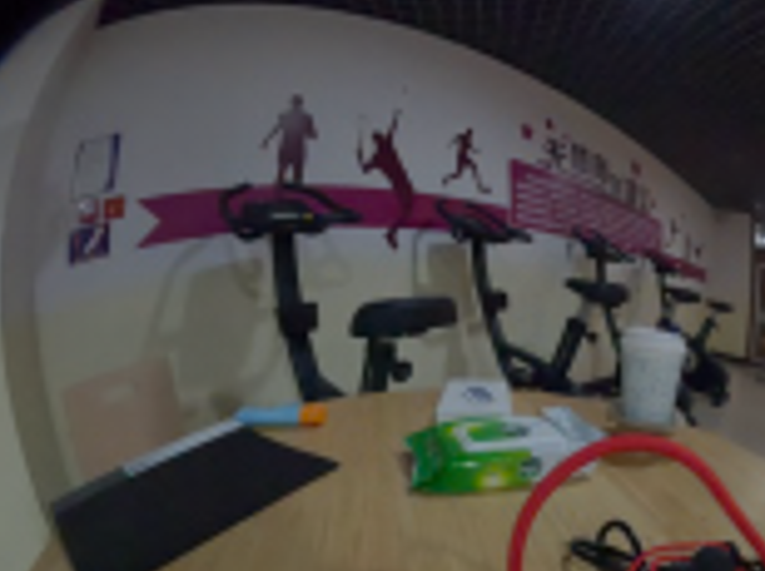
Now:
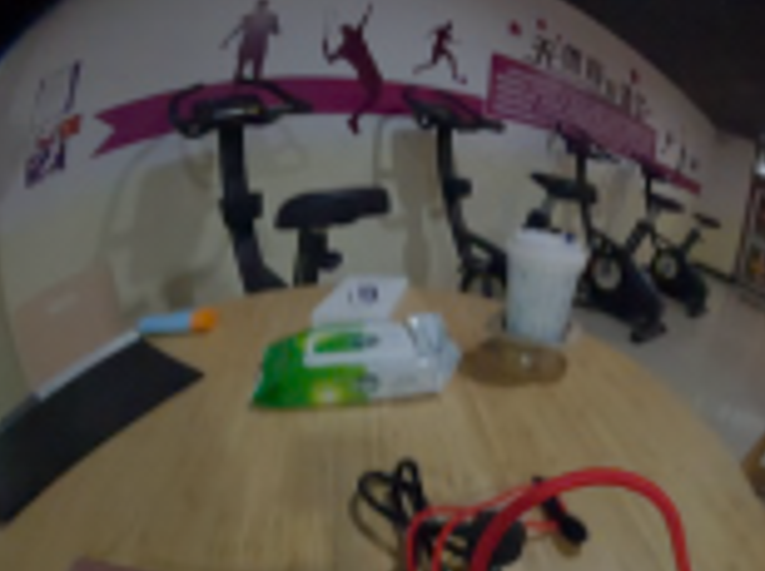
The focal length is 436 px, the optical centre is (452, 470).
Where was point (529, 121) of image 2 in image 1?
[548, 229]
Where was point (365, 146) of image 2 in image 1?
[403, 261]
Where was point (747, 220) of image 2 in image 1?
[753, 298]
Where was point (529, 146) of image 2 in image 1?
[551, 254]
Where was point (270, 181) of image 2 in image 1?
[320, 293]
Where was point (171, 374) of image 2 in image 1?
[299, 462]
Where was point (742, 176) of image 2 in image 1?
[742, 252]
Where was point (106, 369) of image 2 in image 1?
[213, 453]
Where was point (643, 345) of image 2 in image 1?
hidden
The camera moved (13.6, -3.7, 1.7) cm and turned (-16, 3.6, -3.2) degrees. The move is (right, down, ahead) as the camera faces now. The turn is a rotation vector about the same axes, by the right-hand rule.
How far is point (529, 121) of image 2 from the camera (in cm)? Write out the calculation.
In image 1: (548, 229)
Lens distortion: too large to triangulate
Depth ≈ 217.8 cm
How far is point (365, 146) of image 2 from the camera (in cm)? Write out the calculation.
In image 1: (403, 261)
Lens distortion: too large to triangulate
Depth ≈ 168.3 cm
